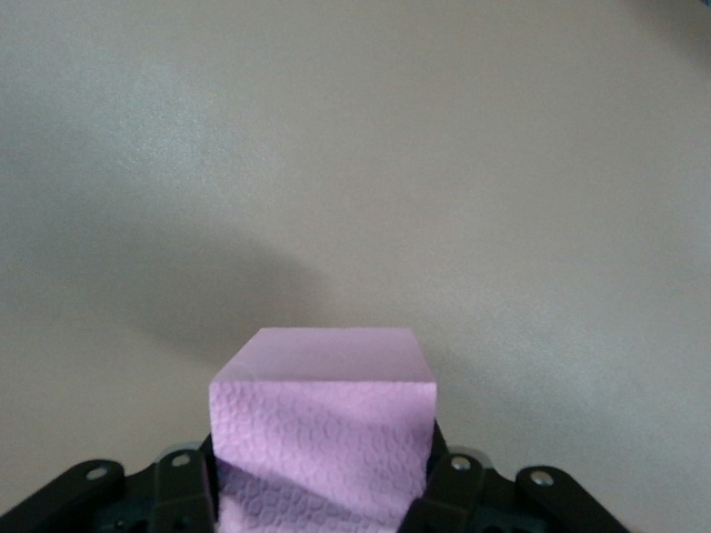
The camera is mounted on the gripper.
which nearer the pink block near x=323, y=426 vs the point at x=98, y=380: pink block near x=323, y=426
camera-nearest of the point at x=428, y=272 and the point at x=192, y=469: point at x=192, y=469
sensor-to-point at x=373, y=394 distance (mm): 116
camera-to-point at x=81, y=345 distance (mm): 255
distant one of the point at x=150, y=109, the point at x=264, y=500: point at x=150, y=109
